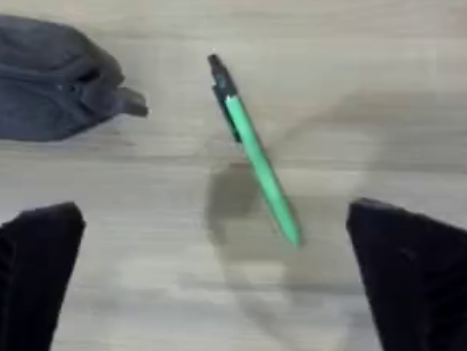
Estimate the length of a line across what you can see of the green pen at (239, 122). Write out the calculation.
True size ≈ 14.5 cm
Edge pixels: (210, 57), (295, 244)
Size in pixels = sqrt((295 - 210)^2 + (244 - 57)^2) = 205 px
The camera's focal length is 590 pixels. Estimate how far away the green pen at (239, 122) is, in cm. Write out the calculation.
Depth = focal length * true size / size in pixels = 590 * 14.5 / 205 = 41.7 cm
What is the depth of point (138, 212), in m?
0.435
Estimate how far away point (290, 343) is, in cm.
42.4
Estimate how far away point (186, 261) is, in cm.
43.2
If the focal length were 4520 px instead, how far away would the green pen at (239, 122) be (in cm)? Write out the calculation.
Depth = focal length * true size / size in pixels = 4520 * 14.5 / 205 = 319.7 cm
